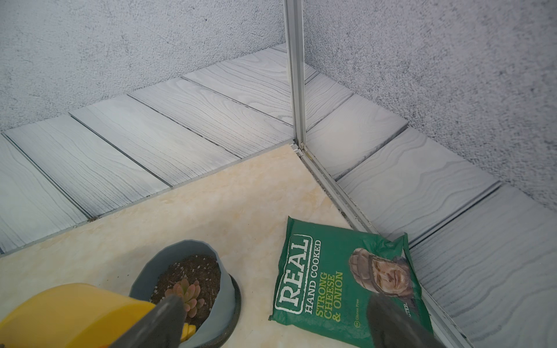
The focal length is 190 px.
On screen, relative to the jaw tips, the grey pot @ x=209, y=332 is lower.
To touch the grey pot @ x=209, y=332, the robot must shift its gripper 0.088 m left, 0.185 m down and 0.084 m forward.
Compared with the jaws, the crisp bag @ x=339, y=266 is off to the right.
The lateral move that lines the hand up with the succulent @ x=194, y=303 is 0.117 m left.
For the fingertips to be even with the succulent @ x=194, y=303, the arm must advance 0.114 m.
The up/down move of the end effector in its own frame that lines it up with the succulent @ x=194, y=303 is 0.175 m down.
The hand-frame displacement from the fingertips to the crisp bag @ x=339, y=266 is 0.112 m right, 0.189 m down and 0.191 m forward.
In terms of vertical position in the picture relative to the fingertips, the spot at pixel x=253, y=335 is further down.
